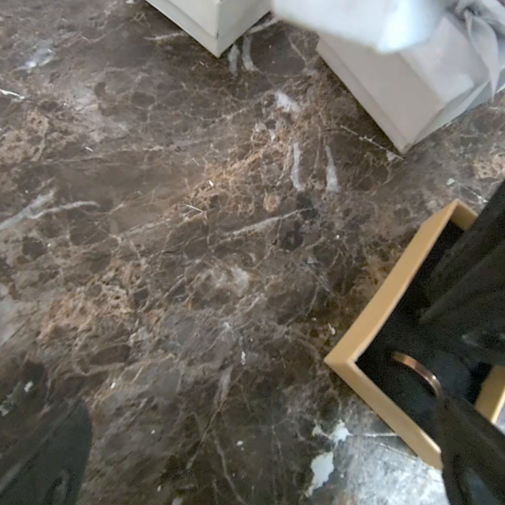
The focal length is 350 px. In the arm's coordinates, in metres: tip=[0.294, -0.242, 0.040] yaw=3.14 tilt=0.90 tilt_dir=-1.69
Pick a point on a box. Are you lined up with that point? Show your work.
Box: pixel (364, 330)
Going straight down, the gripper lands at: (250, 408)
Error right in the picture ~ 0.036 m
Error up in the picture ~ 0.023 m
Picture right, in the arm's axes = (cos(yaw), sin(yaw)) = (cos(3.14), sin(3.14)) = (-1.000, 0.002)
Picture up, in the arm's axes = (-sin(yaw), cos(yaw)) = (-0.002, -1.000)
Move = error right * picture right + error up * picture up = 0.036 * (-1.000, 0.002) + 0.023 * (-0.002, -1.000) = (-0.036, -0.023) m
Target = tip + move = (0.294, -0.242) + (-0.036, -0.023) = (0.258, -0.265) m
Length of the move = sqrt((-0.036)**2 + (-0.023)**2) = 0.043 m
Lined up (within 0.02 m)? 0.043 >= 0.02, so no
